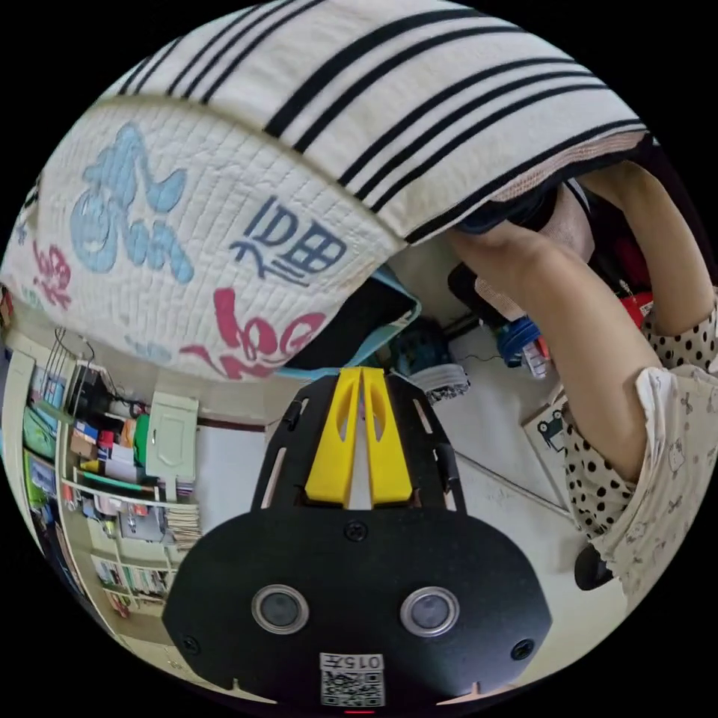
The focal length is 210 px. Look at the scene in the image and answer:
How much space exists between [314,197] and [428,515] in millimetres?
176

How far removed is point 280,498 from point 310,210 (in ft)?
0.54

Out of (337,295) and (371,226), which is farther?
(337,295)

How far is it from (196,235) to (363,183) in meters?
0.13

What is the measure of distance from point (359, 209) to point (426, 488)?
16.8 centimetres

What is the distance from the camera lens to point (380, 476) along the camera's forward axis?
0.07 m

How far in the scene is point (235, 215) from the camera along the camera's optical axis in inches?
4.21

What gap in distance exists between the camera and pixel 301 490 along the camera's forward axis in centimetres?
6.2

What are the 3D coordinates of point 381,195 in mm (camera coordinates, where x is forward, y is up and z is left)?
(118, 118, -14)

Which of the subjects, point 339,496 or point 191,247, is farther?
point 191,247

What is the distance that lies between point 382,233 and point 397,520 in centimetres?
17.9

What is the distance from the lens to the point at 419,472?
0.07m

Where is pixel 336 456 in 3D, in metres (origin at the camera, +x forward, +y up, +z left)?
(0.072, -0.034, 0.009)

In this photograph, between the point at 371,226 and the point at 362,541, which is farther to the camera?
the point at 371,226

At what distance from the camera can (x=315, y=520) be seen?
0.05 metres

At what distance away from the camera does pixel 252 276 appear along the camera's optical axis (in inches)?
5.95

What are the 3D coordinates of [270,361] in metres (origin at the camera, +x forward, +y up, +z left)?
(0.253, 0.004, 0.117)

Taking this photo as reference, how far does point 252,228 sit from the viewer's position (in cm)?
11.9

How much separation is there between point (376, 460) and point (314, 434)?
0.087 ft

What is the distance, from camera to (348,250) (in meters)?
0.16

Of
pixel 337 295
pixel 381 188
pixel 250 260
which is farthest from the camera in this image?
pixel 337 295

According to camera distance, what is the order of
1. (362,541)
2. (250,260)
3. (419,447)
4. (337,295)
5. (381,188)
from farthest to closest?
(337,295) > (250,260) > (381,188) > (419,447) > (362,541)

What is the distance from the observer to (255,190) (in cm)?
9.7
